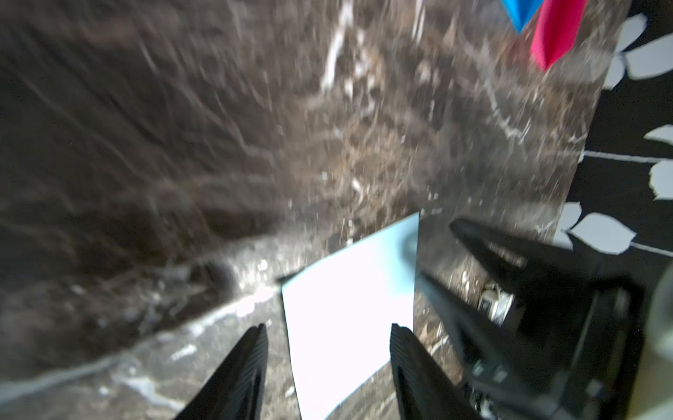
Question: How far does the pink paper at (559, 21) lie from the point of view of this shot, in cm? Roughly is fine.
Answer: 24

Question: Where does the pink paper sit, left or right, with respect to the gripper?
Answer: right

